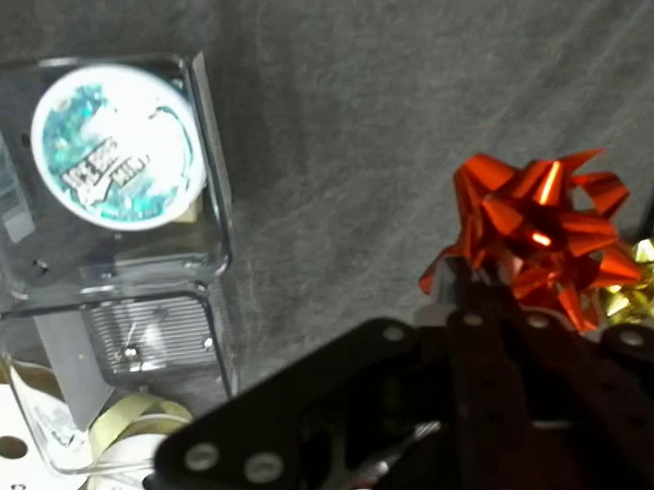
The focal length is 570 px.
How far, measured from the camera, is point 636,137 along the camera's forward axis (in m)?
0.322

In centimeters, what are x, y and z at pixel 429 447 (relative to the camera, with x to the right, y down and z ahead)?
(1.6, 3.3, 9.1)

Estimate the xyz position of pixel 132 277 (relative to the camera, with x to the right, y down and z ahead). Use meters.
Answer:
(-0.094, 0.016, 0.285)

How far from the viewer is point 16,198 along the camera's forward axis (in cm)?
27.6

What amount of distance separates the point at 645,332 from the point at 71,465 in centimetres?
36.0

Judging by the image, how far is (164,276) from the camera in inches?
11.37

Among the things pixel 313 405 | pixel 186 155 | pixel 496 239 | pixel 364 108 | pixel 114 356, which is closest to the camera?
pixel 313 405

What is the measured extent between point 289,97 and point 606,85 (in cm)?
17.9

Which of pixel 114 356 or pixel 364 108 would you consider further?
pixel 114 356

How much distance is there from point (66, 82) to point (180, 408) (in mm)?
222

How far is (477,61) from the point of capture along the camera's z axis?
30.2 centimetres

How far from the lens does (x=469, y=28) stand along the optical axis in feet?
0.970

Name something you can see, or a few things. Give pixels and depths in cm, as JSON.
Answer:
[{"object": "teal tin", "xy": [119, 148], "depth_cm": 26.8}, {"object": "shiny red ribbon bow", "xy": [537, 221], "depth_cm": 15.5}]

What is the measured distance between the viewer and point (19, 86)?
0.884ft

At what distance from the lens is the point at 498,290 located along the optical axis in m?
0.142

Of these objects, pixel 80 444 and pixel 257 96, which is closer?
pixel 257 96

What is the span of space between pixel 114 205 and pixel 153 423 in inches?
6.38

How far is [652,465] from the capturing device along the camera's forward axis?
73mm
